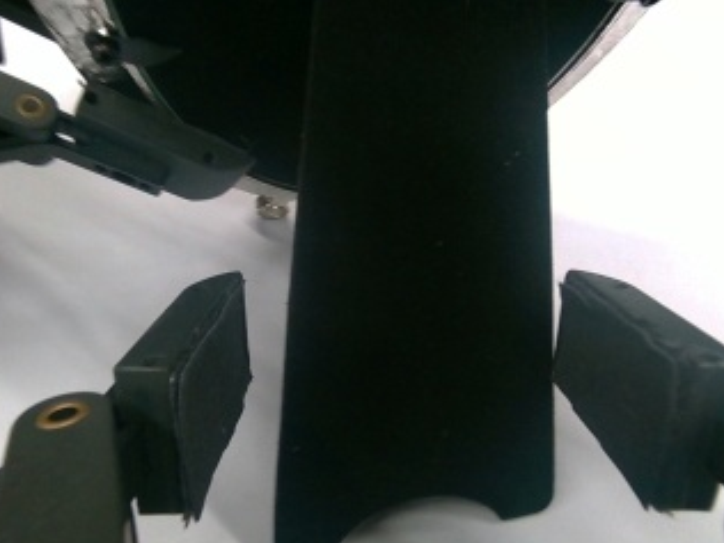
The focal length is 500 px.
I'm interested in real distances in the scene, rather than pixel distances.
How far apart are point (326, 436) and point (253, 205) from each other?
0.10 metres

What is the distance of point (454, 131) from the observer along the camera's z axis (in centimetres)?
10.3

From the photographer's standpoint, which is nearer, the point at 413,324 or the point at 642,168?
the point at 413,324

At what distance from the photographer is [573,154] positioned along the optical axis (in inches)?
8.30

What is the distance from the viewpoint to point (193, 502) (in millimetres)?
70

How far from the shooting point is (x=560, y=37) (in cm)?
11.6

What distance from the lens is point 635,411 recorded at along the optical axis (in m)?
0.08

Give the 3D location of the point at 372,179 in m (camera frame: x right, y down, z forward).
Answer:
(0.002, -0.019, 0.103)

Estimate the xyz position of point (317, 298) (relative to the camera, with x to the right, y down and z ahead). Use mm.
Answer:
(-9, 6, 105)

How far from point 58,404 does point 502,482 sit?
0.324ft

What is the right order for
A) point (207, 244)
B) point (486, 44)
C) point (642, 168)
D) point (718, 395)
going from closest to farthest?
point (718, 395) → point (486, 44) → point (207, 244) → point (642, 168)

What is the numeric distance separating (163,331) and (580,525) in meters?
0.11

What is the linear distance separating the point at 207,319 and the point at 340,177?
0.04m

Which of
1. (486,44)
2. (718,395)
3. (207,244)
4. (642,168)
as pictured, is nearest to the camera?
(718,395)

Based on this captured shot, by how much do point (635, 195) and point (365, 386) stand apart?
15.0 centimetres

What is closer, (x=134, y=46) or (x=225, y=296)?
(x=225, y=296)

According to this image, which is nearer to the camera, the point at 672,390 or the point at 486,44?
the point at 672,390

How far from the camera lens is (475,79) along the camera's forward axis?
10.2 cm

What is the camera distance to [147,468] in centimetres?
6.6

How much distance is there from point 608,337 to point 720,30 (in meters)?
0.30

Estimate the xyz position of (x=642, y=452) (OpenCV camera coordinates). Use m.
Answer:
(0.045, 0.029, 0.079)

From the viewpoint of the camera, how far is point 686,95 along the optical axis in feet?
0.80

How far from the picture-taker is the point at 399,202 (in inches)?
4.09
